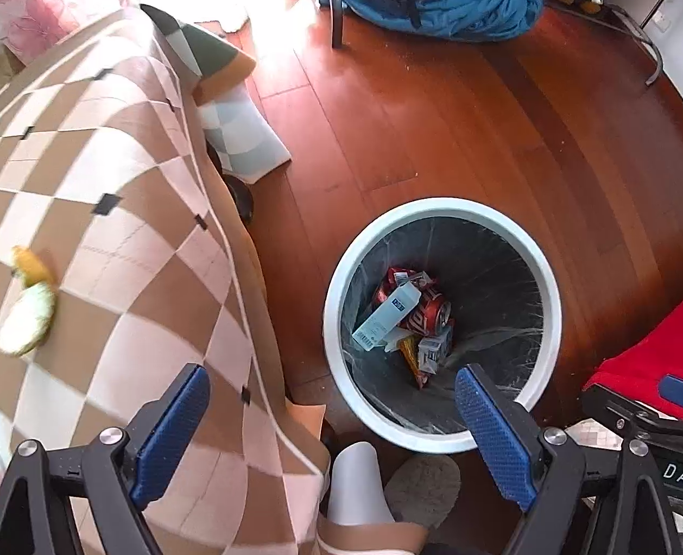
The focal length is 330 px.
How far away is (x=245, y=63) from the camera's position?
1.227 ft

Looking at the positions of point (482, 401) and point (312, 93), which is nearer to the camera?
point (482, 401)

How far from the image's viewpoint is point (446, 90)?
0.675m

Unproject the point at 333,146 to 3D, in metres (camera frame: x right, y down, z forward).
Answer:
(-0.014, -0.262, 0.636)

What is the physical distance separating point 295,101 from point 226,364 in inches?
25.57

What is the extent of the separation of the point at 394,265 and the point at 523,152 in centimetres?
47.7

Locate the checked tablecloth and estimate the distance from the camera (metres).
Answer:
(122,241), 0.138 metres

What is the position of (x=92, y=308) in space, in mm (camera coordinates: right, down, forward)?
(-121, 15, 129)

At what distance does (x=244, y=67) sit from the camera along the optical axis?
37.6 cm

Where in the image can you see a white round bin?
[549, 279]

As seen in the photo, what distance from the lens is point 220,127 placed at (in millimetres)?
437

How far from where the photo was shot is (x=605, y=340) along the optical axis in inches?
22.32

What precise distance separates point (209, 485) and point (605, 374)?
62.9 centimetres

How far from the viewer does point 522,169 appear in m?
0.638

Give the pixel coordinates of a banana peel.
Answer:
[32, 265]

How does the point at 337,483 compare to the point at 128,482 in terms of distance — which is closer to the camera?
the point at 128,482

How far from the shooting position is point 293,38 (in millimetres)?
707

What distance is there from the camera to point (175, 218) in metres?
0.176

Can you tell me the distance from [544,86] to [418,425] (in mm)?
934

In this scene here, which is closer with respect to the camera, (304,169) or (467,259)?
(467,259)
